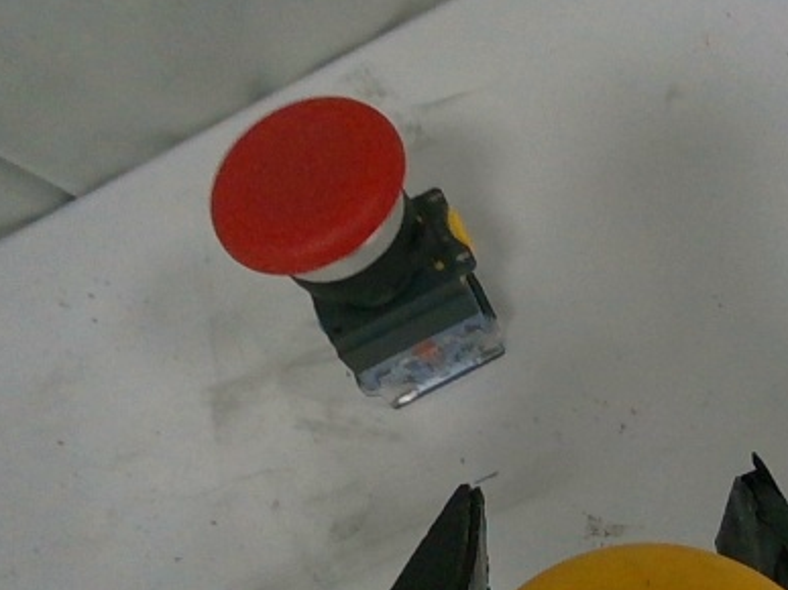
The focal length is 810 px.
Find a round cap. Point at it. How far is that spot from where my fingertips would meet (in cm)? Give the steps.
Where the fingertips would meet: pixel (574, 495), depth ≈ 10.0 cm
Round cap: pixel (312, 180), depth ≈ 14.9 cm
Ahead = object depth − fingertip depth = 14.9 − 10.0 = 4.9 cm
Right of the fingertips ≈ -4.4 cm
Down from the fingertips ≈ -4.7 cm
Total distance = √(ahead² + right² + down²) = √(4.9² + (-4.4)² + (-4.7)²) = 8.1 cm
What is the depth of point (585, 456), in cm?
19.3
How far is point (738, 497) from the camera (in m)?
0.094
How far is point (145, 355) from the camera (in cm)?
23.6
